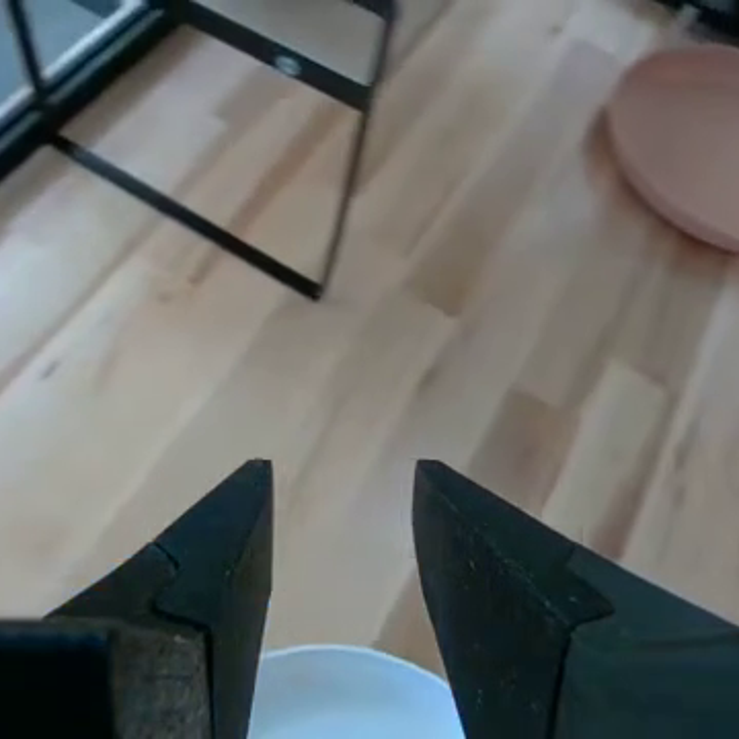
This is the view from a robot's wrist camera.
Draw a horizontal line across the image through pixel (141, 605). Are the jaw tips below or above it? above
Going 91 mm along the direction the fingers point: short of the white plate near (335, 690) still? yep
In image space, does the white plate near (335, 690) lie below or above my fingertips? below
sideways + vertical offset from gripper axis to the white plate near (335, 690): 9 mm to the right, 174 mm down
